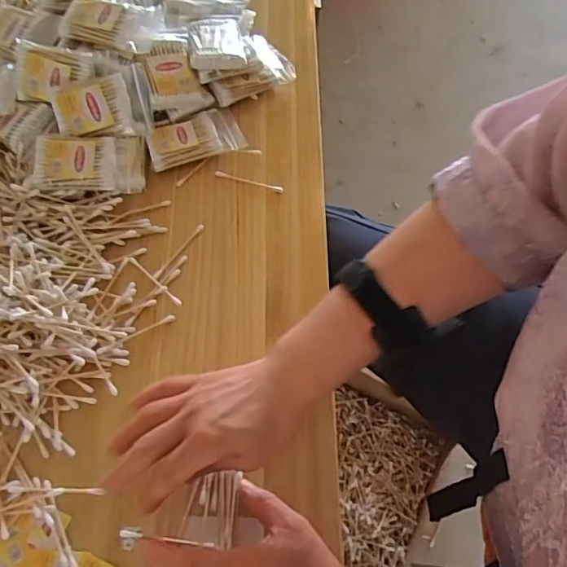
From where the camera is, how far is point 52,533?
40.5 cm

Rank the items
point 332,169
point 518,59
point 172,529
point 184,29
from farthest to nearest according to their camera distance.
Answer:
1. point 518,59
2. point 332,169
3. point 184,29
4. point 172,529

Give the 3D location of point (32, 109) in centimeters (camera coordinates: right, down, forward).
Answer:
(-24.9, -17.2, 53.1)

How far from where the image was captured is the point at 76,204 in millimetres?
512

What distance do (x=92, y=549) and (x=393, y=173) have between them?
3.096ft

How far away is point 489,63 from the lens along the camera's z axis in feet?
4.230

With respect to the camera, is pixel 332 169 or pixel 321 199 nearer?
pixel 321 199

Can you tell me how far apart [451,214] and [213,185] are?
28.6 cm

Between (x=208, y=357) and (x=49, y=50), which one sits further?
(x=49, y=50)

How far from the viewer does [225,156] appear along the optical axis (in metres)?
0.549

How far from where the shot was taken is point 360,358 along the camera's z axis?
36.4 centimetres

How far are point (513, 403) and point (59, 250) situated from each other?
1.297 ft

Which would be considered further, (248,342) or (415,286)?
(248,342)

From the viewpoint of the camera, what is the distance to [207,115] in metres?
0.560

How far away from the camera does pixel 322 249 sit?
0.529 meters

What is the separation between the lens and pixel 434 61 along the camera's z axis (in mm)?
1276

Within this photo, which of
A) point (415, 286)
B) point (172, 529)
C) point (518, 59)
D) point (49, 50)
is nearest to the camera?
point (415, 286)

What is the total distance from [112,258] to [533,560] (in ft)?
1.323

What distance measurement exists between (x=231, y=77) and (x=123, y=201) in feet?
0.591

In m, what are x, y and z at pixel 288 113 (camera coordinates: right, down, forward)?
(0.006, -0.189, 0.596)

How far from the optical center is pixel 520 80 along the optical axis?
1294 millimetres

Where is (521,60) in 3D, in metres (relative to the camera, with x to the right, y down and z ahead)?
(0.573, -0.536, 1.288)

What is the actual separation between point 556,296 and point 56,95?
46.7 cm
